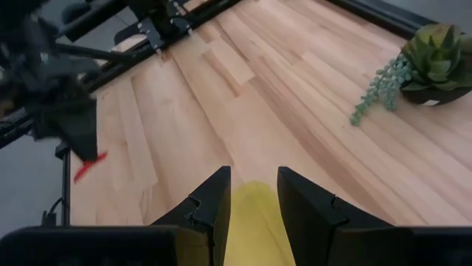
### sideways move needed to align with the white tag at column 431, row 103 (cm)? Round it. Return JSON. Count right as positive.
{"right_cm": 27}

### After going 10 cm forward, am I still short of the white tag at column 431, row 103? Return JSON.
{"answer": true}

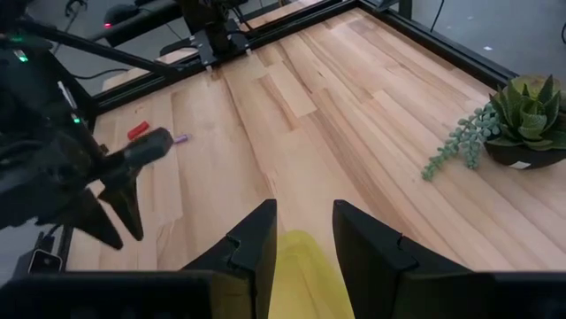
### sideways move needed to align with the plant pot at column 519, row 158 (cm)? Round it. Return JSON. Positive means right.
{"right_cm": 26}

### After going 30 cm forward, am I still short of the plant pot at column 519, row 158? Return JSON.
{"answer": false}

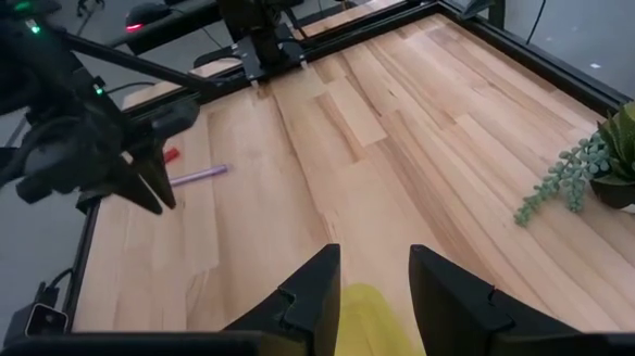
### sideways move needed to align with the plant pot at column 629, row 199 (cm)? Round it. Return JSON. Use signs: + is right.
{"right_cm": 26}

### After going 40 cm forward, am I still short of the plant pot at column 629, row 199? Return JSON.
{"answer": false}

